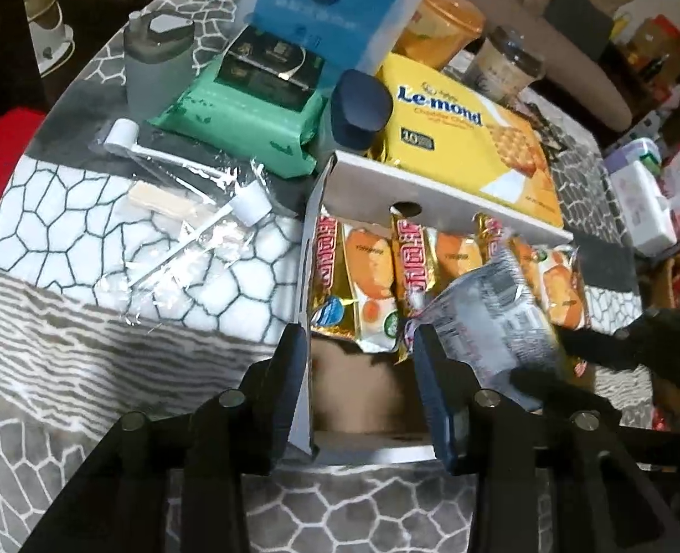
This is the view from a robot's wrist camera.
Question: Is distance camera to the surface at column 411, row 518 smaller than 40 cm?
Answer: Yep

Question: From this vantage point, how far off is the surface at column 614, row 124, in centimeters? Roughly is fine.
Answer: It's about 98 cm away.

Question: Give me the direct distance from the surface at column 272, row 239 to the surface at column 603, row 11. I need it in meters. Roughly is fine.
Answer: The distance is about 1.80 m.

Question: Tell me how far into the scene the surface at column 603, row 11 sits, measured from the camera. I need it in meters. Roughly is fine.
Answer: Somewhere near 0.83 m.

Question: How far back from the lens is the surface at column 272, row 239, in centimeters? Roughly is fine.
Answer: Somewhere near 24 cm.

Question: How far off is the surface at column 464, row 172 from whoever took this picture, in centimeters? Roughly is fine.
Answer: Around 25 cm.

